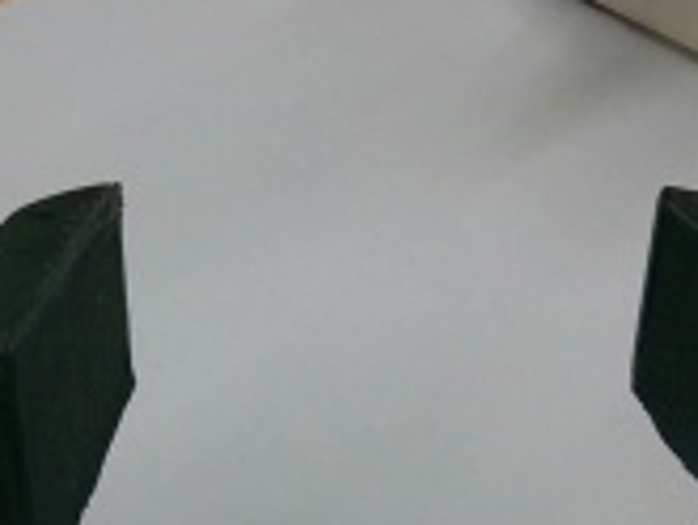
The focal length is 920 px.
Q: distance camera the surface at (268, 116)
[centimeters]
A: Close to 38.7 cm.
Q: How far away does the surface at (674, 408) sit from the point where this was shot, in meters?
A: Depth: 0.102 m.
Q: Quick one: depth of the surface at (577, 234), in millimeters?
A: 351 mm or so.
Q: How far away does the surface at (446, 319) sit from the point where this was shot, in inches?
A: Maybe 12.5 in.
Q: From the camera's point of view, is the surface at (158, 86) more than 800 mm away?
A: no
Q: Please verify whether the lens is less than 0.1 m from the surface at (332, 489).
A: no
